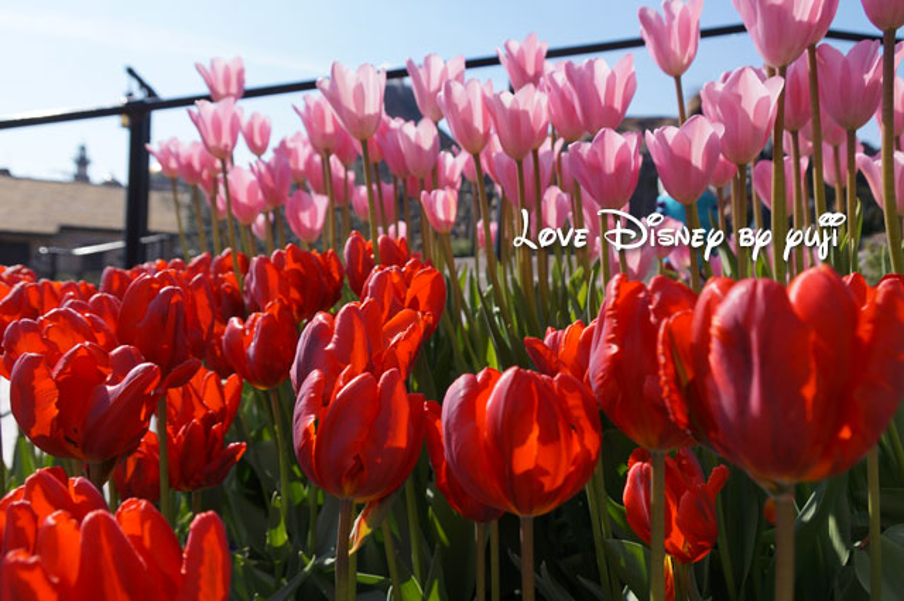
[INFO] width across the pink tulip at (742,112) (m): 0.049
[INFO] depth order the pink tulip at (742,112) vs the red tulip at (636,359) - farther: pink tulip
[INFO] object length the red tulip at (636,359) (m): 0.076
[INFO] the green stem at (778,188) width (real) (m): 0.008
